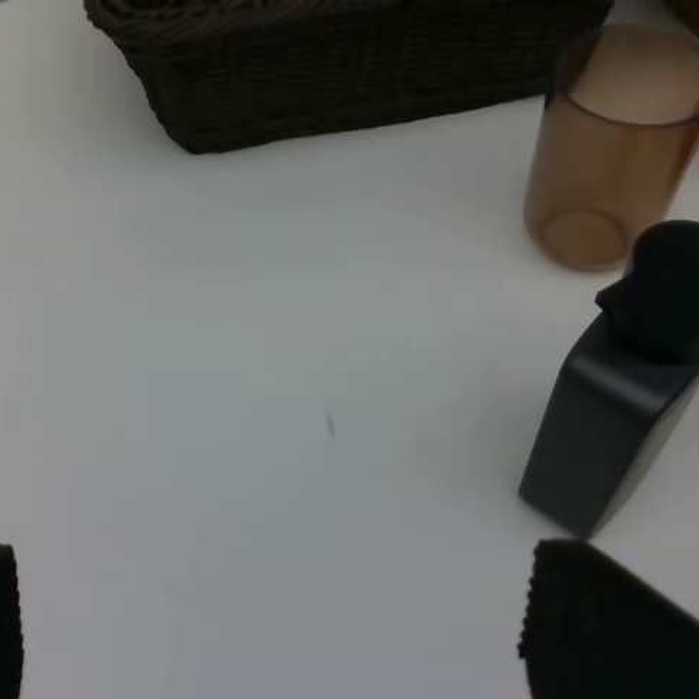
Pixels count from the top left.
Say the move that gets the fingers lined up with the dark basket at [344, 66]. Answer in a sentence.
You point straight at the dark basket at [344, 66] after moving 1.9 inches right and 1.3 inches up.
Should the end effector go left or right so it's aligned with the pump bottle at [621, 409]? Answer in a sentence.
To grasp the pump bottle at [621, 409], the jaws have to slide right.
Let me know the depth of the dark basket at [344, 66]. Answer in a sentence.
From the lens, the dark basket at [344, 66] is about 18.0 inches away.
